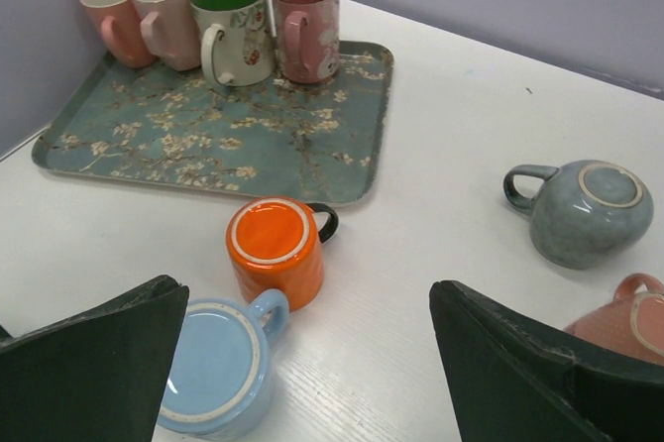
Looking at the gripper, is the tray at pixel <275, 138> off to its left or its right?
left
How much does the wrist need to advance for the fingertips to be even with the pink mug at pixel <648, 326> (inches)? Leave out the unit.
2.3
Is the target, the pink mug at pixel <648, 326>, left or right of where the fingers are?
right
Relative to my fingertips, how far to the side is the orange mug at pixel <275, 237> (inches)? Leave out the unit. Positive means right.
-1.3
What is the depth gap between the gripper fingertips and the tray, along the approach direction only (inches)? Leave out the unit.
14.4
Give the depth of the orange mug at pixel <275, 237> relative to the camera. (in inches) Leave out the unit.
14.8
